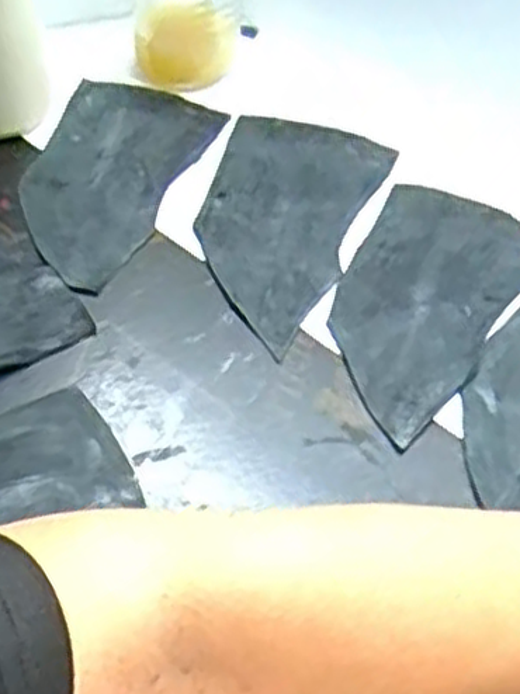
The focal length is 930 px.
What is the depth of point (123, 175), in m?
0.537
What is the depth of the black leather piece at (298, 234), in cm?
52.2
